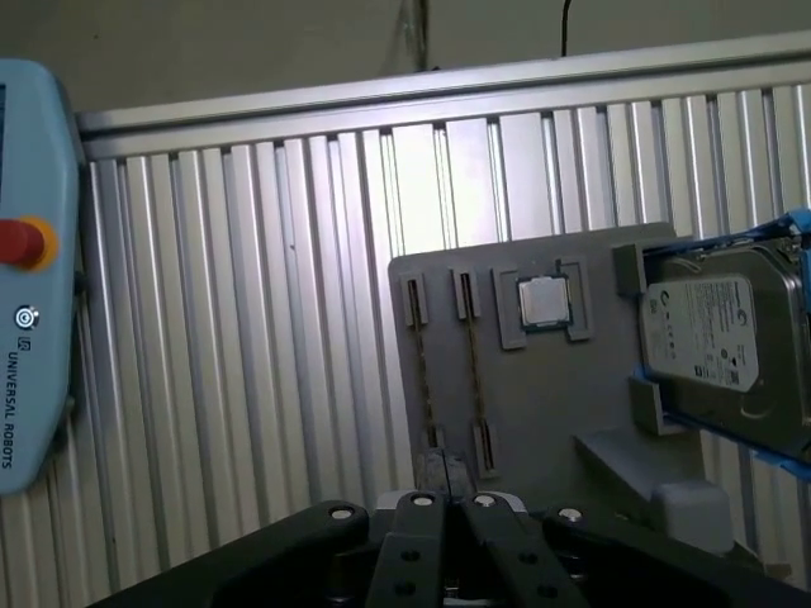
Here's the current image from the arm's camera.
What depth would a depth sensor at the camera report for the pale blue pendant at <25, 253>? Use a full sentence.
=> Relative to the camera, the pale blue pendant at <25, 253> sits at a depth of 31.7 centimetres.
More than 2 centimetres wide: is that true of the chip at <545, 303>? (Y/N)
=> Y
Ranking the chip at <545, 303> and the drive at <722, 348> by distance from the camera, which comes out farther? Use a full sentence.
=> Measured from the camera, the farther of the chip at <545, 303> and the drive at <722, 348> is the chip.
